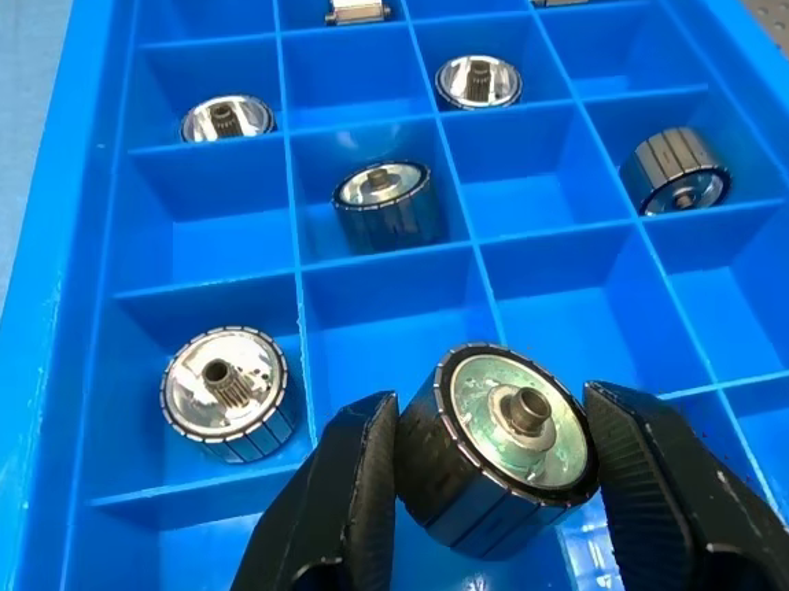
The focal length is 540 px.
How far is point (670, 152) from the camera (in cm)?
17.4
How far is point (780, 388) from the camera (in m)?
0.140
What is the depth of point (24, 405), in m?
0.101
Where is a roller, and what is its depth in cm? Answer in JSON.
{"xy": [227, 391], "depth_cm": 13.3}
